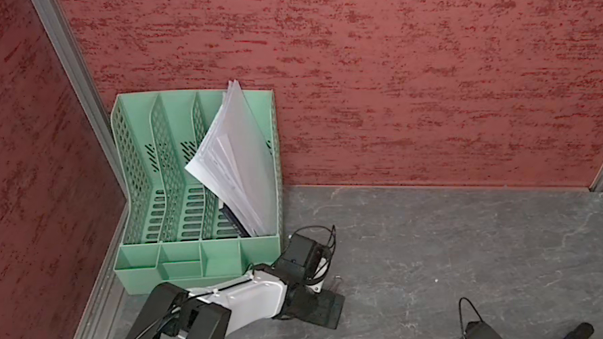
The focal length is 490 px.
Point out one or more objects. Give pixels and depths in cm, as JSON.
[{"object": "white paper stack", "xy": [237, 161], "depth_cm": 96.1}]
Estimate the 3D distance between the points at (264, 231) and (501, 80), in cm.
59.8
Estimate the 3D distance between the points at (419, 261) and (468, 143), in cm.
31.6
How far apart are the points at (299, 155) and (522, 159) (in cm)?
54.6
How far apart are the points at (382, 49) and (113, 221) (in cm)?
75.9
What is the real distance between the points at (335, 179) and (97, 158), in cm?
55.7
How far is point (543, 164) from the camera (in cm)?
121.3
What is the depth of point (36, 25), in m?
0.899
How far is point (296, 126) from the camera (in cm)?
112.6
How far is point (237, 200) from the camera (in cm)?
97.6
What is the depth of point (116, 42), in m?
0.972
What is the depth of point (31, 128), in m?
0.876
